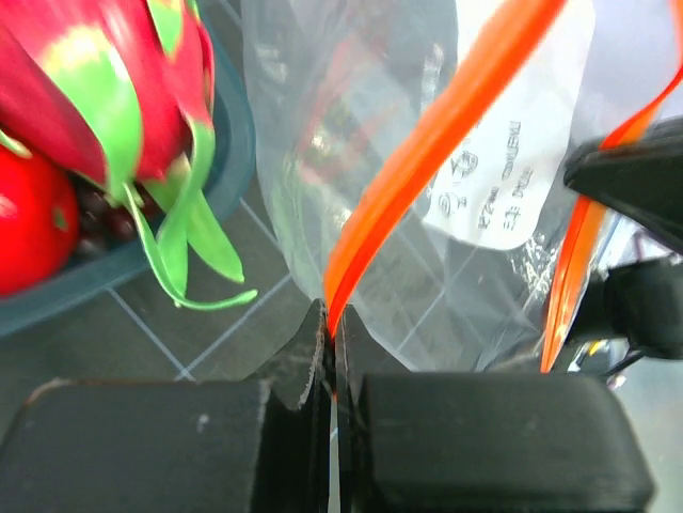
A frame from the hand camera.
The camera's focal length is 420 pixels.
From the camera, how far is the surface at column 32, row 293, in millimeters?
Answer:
177 millimeters
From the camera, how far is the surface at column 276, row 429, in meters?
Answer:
0.041 meters
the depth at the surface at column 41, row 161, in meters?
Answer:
0.168 meters
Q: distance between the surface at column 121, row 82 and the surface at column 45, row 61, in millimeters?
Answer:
22 millimeters
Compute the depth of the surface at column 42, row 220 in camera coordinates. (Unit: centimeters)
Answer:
16.8 centimeters
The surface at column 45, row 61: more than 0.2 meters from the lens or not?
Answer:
no
